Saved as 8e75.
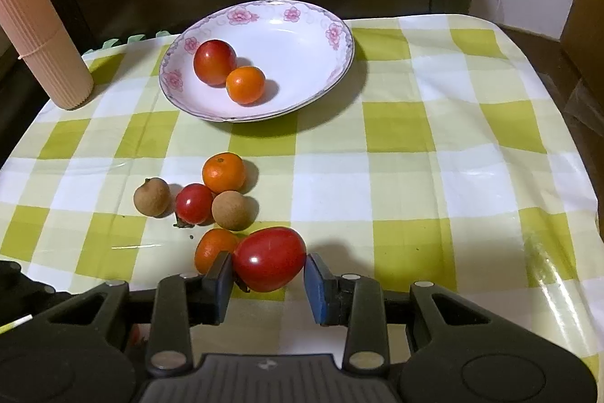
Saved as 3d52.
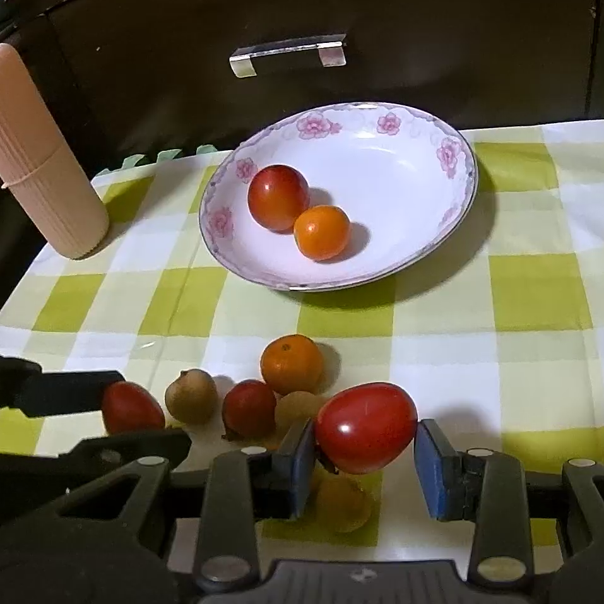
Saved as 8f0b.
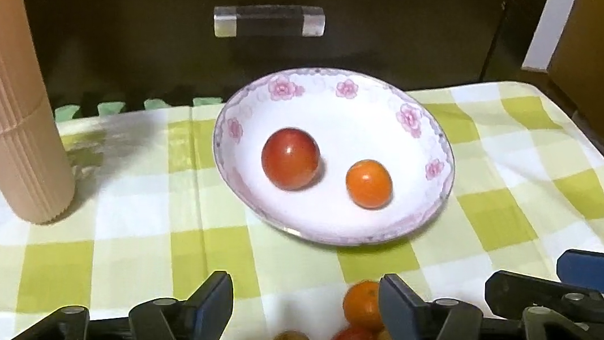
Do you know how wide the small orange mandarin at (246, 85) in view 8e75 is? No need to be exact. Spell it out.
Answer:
three centimetres
